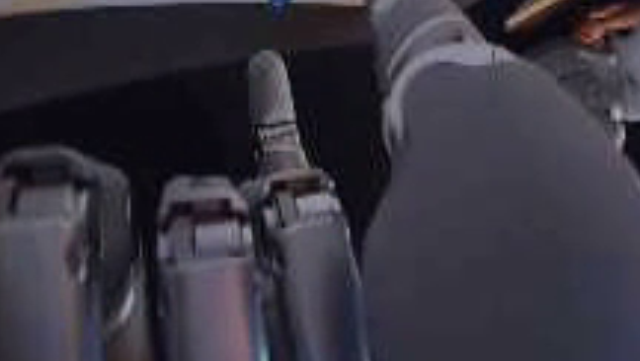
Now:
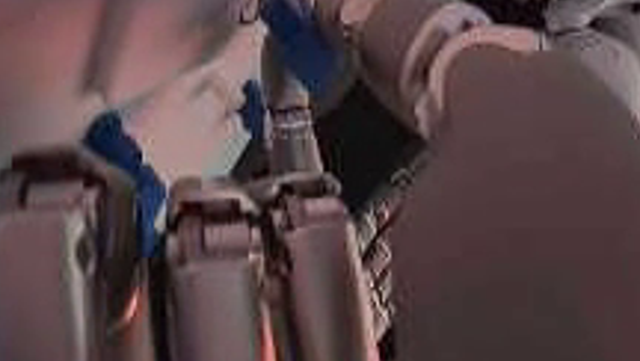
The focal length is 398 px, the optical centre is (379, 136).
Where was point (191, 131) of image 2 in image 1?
out of view
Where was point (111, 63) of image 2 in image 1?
out of view
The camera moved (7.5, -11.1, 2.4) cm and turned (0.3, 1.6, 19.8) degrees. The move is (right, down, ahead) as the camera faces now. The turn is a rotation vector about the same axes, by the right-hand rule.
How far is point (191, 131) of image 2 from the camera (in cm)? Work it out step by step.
Match in image 1: out of view, so can't triangulate
Depth by eye ≈ 19.3 cm
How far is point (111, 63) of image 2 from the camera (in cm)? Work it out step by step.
Match in image 1: out of view, so can't triangulate
Depth by eye ≈ 9.4 cm
